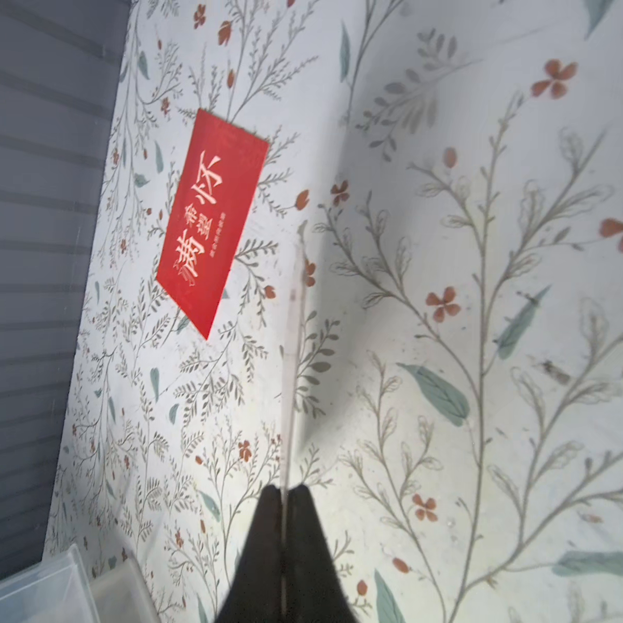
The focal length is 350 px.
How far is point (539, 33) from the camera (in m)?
0.126
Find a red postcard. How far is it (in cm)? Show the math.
Location: (224, 165)
Edge pixels: (181, 309), (234, 126)
Apparent size = √((234 - 181)² + (309 - 126)²) = 191 px
Physical size ≈ 14.1 cm
Distance from the camera = focal length × physical size / apparent size = 350 × 14.1 / 191 = 25.8 cm
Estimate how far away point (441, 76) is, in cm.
15.0
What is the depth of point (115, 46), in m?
0.382
